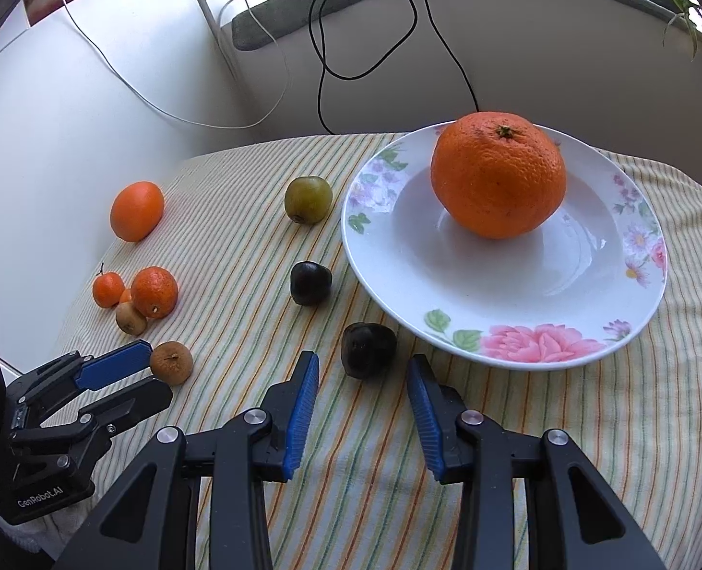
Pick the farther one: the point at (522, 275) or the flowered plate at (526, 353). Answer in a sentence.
Of the point at (522, 275) and the flowered plate at (526, 353), the camera is farther from the point at (522, 275).
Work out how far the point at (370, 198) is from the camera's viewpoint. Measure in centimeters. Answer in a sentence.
Measured from the camera, the point at (370, 198) is 15.7 centimeters away.
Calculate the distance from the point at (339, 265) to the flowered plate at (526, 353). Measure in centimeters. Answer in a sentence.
Between the point at (339, 265) and the flowered plate at (526, 353), the distance is 11.4 centimeters.
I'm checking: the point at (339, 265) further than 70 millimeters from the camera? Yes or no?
yes
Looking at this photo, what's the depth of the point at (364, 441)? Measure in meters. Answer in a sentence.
From the viewpoint of this photo, the point at (364, 441) is 0.108 meters away.
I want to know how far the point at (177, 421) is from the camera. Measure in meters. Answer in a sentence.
Relative to the camera, the point at (177, 421) sits at a depth of 0.135 meters.
